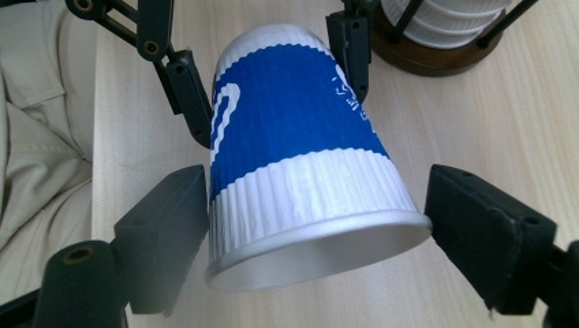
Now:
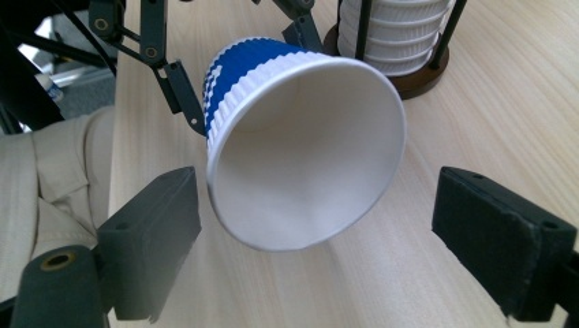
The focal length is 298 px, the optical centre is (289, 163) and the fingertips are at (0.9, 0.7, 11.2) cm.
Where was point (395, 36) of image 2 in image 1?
[457, 5]
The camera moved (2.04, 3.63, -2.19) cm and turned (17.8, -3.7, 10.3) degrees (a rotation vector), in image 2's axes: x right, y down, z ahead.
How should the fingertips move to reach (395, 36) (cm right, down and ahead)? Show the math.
Match in image 1: (457, 5)
Lens distortion: small
Without the rotation = (457, 5) rotated by (-17.8, 3.7, -10.3) degrees = (441, 80)
Parallax in x = 441 − 395 = 46 px
Pixels from centre = 441 − 289 = 152 px
Depth = (focal length × move right − pixels from centre × move ahead) / parallax = (298 × 2.04 − 152 × (-2.19)) / 46 = (607.92 − (-332.88)) / 46 = 940.8 / 46 = 20.5 cm
Right of the camera = (x − centre x) × depth / focal length = (395 − 289) × 20.5 / 298 = 7.3 cm
Down from the camera = (y − centre y) × depth / focal length = (36 − 163) × 20.5 / 298 = -8.7 cm
Offset = (right, down, depth) − fingertips = (7.3, -8.7, 20.5) − (0.9, 0.7, 11.2) = (6.4, -9.4, 9.3) cm
Between the fingers? no
